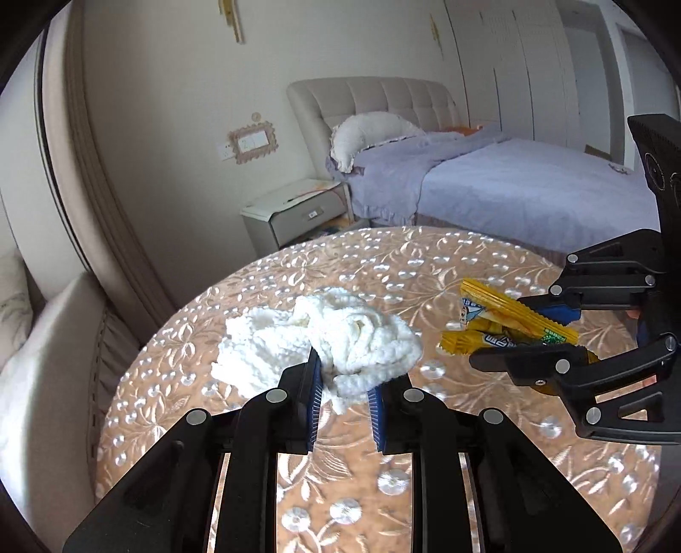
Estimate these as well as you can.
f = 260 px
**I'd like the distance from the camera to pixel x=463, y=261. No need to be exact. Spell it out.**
Fifteen inches.

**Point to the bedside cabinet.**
x=294, y=213

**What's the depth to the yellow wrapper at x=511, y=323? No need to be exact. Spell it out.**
Four inches.

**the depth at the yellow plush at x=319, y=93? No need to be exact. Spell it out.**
Not in frame.

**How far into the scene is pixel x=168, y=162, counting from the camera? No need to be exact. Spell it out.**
Thirty-eight inches.

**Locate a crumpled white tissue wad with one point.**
x=332, y=336

